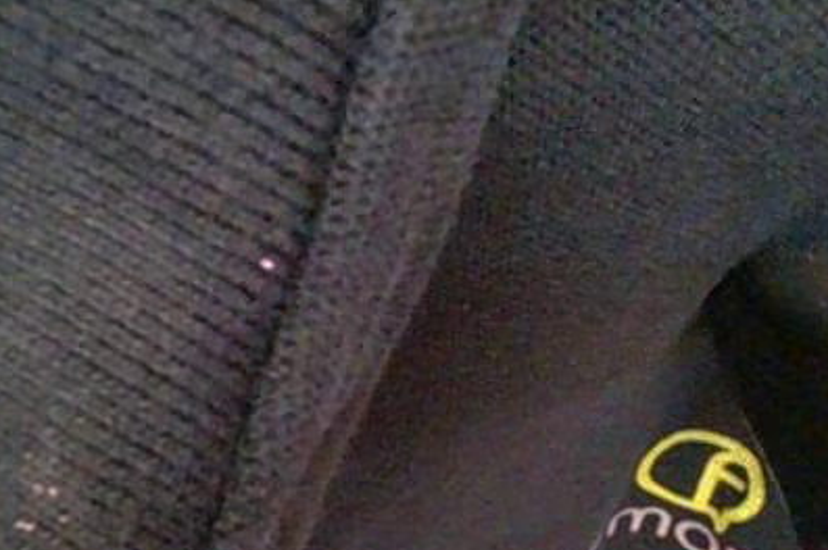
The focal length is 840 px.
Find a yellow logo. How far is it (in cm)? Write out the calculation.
Location: (733, 469)
Endpoints: (656, 446), (763, 506)
Size in the image = sqrt((763 - 656)**2 + (506 - 446)**2) = 123 px
True size ~ 1.7 cm
Depth = focal length * true size / size in the image = 840 * 1.7 / 123 = 11.6 cm
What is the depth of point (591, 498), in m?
0.121
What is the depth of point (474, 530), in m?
0.123
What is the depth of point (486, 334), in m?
0.092
